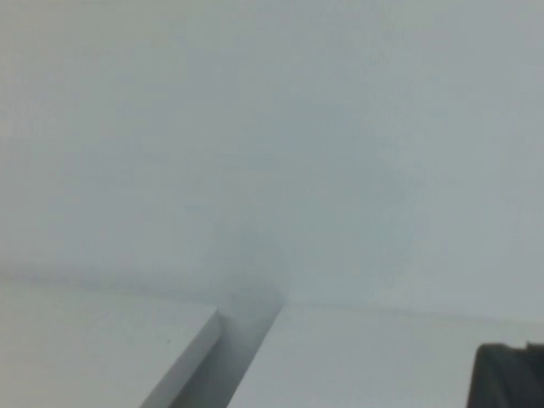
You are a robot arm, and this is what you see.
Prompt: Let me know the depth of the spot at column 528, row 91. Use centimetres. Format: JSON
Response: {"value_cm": 53.5}

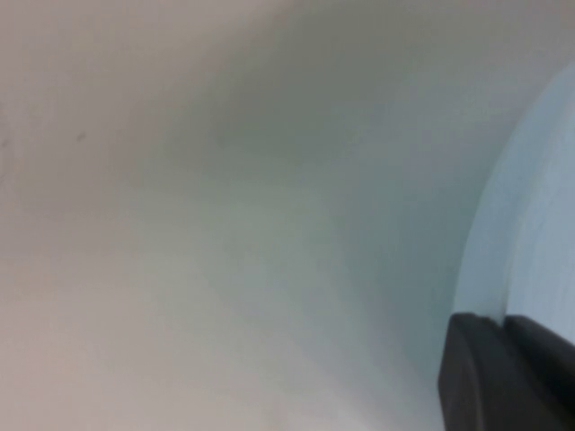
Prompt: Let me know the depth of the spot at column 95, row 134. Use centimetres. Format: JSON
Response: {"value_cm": 14.1}

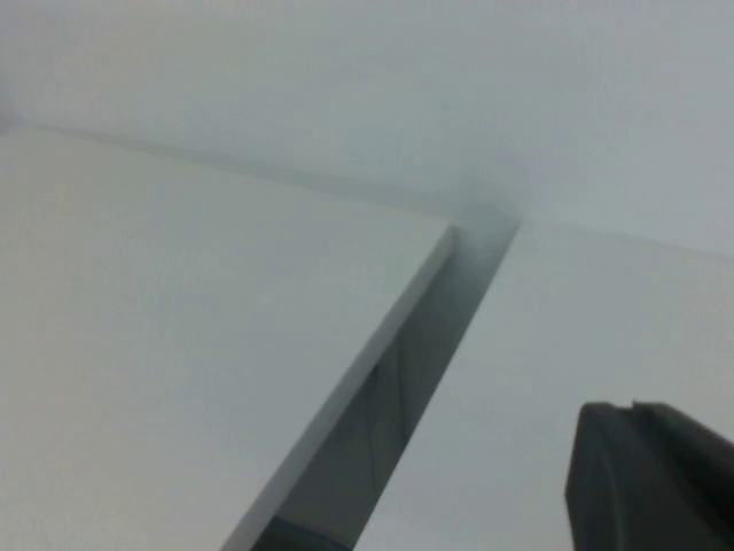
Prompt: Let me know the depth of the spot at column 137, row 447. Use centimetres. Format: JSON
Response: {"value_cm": 45.6}

